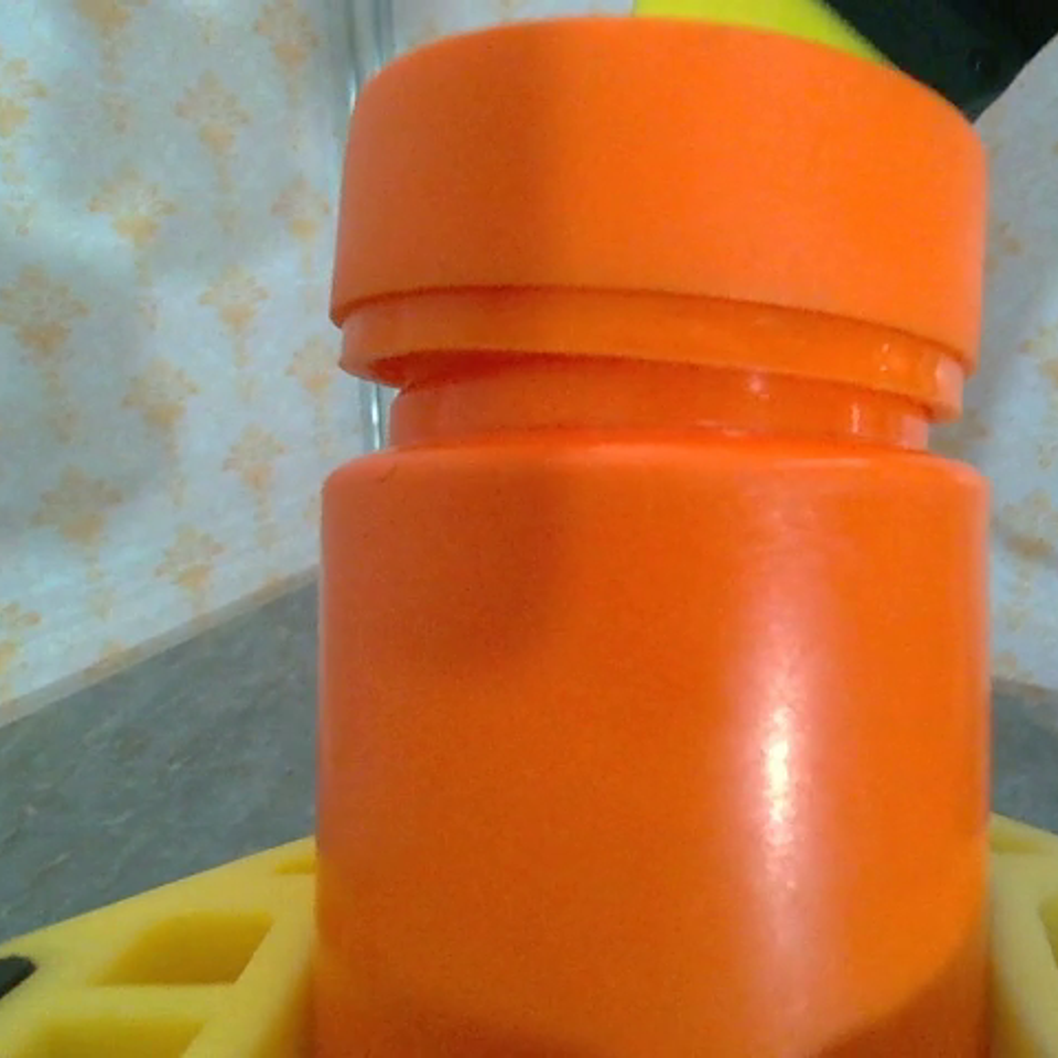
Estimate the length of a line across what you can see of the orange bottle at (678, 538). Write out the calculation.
Physical size: about 4.7 cm
Endpoints: (325, 538), (984, 538)
Size in pixels = 984 - 325 = 659 px
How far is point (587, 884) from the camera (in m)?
0.050
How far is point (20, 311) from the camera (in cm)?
51.1
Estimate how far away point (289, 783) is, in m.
0.458
